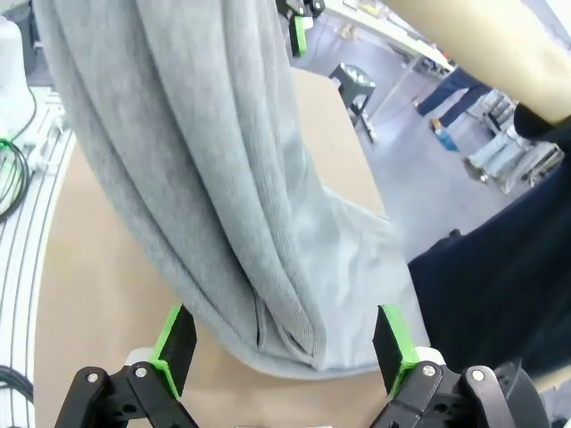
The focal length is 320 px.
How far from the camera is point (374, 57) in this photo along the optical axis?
141.36 inches

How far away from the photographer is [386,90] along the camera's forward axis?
3108mm

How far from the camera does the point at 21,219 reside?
45.9 cm

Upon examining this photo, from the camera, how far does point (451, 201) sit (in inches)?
93.81

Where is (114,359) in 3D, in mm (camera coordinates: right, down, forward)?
(-198, 157, 315)

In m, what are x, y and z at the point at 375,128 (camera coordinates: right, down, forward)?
(0.724, -0.773, 2.521)

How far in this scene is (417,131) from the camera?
9.263 feet

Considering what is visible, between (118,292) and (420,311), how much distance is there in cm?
48.6

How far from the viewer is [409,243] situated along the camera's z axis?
191.9cm

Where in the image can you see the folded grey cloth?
(197,160)

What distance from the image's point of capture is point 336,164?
0.66 meters

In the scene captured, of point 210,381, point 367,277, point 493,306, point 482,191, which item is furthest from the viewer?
point 482,191

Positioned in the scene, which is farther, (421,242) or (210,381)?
(421,242)

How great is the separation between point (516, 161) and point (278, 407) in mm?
3490

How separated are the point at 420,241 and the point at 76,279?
1.98 meters

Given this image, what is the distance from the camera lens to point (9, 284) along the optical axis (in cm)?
39.5

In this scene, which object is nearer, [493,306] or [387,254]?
[493,306]

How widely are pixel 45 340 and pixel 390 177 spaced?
223.3cm
